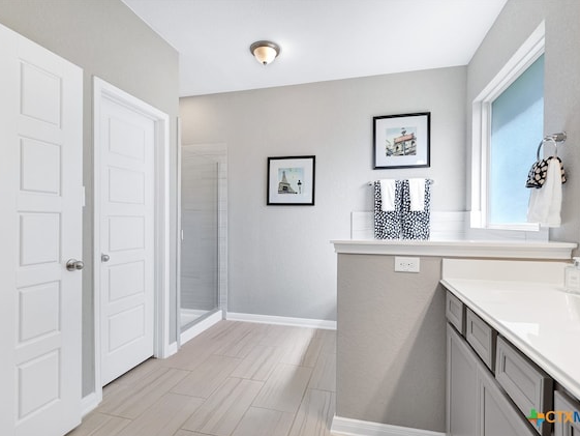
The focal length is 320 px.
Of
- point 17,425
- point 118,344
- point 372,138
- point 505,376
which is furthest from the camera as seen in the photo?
point 372,138

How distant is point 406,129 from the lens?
131 inches

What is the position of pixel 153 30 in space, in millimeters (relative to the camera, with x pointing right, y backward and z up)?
(-1096, -2581, 1502)

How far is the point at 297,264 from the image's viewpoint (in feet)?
11.9

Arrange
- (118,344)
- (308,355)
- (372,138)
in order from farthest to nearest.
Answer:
(372,138) → (308,355) → (118,344)

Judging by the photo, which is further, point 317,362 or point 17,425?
point 317,362

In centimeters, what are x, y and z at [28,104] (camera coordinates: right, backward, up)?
(-127, -155, 55)

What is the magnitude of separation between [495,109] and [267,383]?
114 inches

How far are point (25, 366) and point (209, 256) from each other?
2287mm

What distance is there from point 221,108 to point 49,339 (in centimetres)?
294

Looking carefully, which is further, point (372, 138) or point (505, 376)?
point (372, 138)

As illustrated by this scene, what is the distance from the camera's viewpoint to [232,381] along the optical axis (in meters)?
2.36

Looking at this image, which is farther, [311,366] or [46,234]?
[311,366]

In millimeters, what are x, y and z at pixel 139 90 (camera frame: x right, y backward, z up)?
(-1151, -2448, 969)

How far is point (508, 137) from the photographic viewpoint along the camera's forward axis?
8.25ft

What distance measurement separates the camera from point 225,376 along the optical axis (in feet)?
7.98

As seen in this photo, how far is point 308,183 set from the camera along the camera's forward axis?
11.7 feet

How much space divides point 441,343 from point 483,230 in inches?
58.8

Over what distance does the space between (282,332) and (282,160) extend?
6.14 feet

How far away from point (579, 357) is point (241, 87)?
144 inches

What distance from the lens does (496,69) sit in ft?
7.93

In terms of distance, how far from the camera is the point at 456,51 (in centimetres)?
292

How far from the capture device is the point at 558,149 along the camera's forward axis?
1.65 metres
